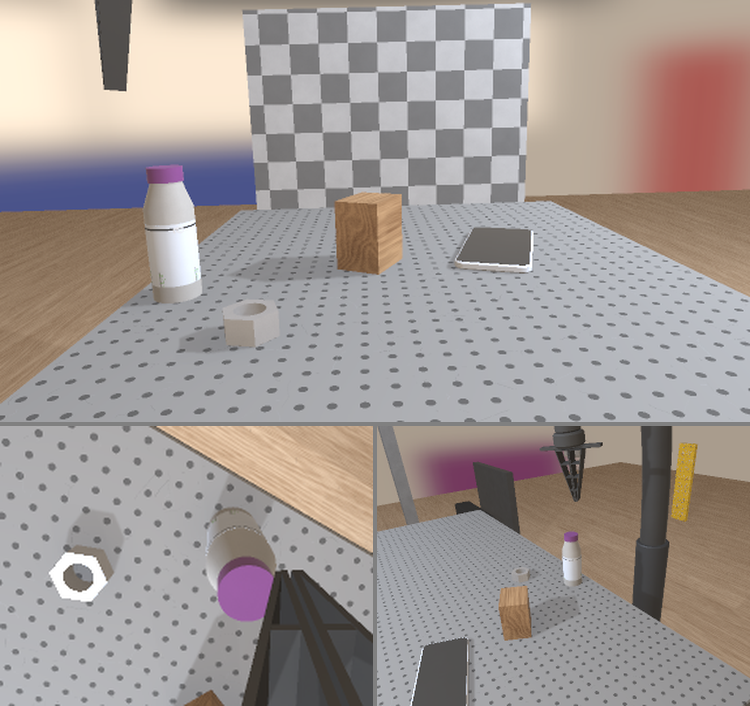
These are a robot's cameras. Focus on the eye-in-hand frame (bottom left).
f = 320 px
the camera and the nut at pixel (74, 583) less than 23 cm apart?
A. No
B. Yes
A
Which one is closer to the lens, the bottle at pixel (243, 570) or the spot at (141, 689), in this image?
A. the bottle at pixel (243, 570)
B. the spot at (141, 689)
A
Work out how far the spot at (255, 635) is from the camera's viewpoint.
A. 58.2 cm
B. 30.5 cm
B
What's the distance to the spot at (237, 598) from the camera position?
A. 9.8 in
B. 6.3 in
B
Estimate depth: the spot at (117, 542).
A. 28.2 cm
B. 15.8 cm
A
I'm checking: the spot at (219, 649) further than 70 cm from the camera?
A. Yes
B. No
B
